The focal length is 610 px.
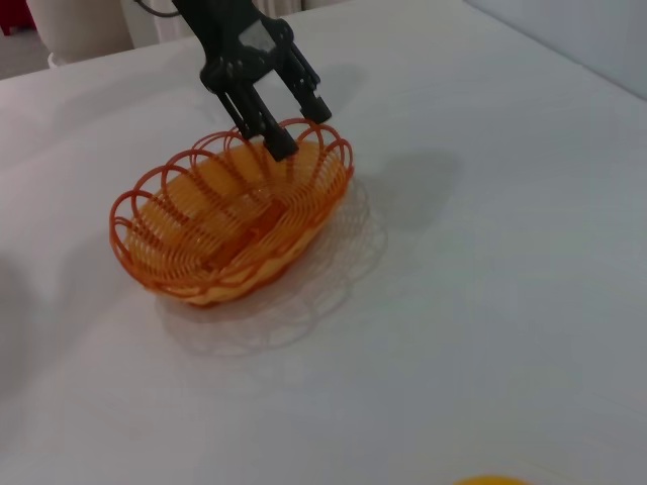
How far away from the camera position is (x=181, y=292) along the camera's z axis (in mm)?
355

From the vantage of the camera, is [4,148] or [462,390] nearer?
[462,390]

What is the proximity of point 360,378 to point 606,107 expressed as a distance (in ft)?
1.09

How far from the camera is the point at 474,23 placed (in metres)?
0.67

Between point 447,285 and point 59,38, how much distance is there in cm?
132.5

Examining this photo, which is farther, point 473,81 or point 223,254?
point 473,81

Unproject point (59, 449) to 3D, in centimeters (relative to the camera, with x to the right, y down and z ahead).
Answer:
(-13.2, 10.0, 30.2)

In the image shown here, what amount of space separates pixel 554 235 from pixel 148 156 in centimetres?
32.4

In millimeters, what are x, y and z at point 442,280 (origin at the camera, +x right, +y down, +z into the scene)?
(67, 22, 367)

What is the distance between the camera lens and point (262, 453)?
0.29 meters

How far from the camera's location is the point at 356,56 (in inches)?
24.69

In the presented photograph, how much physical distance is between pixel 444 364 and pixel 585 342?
76 millimetres

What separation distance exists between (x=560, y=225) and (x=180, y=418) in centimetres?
26.0

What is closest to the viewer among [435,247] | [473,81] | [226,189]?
[435,247]

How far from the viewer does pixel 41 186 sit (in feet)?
1.60

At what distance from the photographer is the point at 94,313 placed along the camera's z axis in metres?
0.37

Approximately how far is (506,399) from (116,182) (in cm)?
33.5

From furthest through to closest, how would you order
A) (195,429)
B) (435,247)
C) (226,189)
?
1. (226,189)
2. (435,247)
3. (195,429)

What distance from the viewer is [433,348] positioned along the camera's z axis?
0.33 meters

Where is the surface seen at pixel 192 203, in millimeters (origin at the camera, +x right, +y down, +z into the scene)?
(-102, -30, 454)

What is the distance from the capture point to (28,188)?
1.598 feet

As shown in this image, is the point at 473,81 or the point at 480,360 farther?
the point at 473,81

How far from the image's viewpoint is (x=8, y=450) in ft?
1.00
